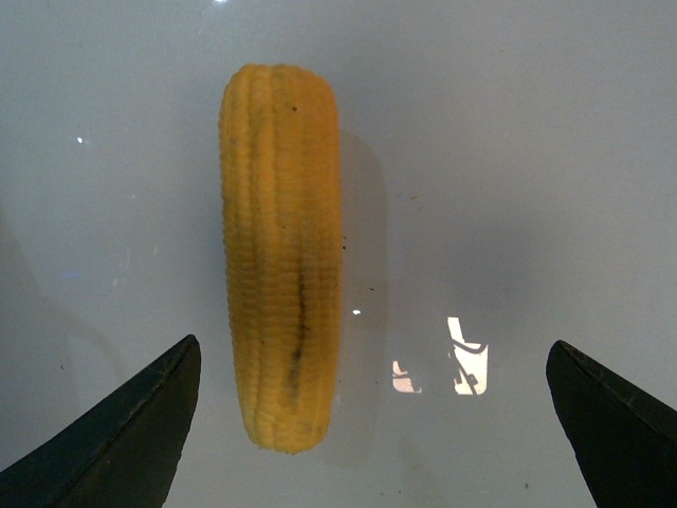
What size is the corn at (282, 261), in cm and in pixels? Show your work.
Actual size ≈ 15.0 cm
Edge pixels: (277, 66), (288, 452)
Apparent size = √((288 − 277)² + (452 − 66)²) = 386 px
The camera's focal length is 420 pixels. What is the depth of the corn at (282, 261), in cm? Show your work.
Distance = focal length × actual size / apparent size = 420 × 15.0 / 386 = 16.3 cm
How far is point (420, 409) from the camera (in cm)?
20.5
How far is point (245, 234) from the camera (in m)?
0.157
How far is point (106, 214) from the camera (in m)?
0.219
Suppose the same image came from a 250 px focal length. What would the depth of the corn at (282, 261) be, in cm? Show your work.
Distance = focal length × actual size / apparent size = 250 × 15.0 / 386 = 9.7 cm
